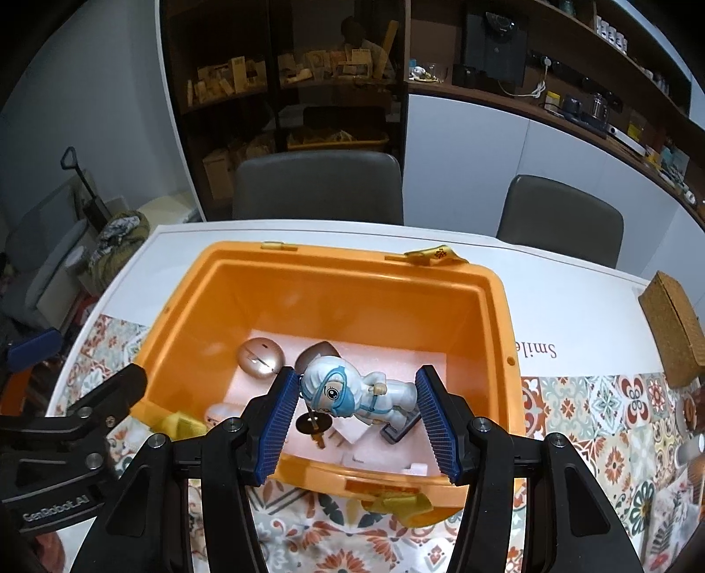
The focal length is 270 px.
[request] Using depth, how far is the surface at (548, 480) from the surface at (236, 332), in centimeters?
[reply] 32.8 cm
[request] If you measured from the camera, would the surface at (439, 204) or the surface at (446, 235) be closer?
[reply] the surface at (446, 235)
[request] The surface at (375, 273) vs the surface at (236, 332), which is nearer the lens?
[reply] the surface at (375, 273)
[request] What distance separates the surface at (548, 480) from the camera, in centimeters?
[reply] 4.9 cm
